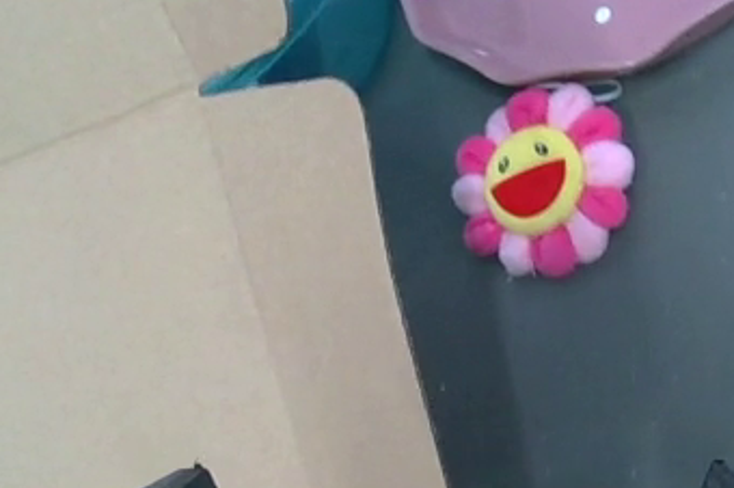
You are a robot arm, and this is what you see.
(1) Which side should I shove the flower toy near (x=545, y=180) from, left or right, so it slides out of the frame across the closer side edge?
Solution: Left
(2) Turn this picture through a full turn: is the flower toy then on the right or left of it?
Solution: Right
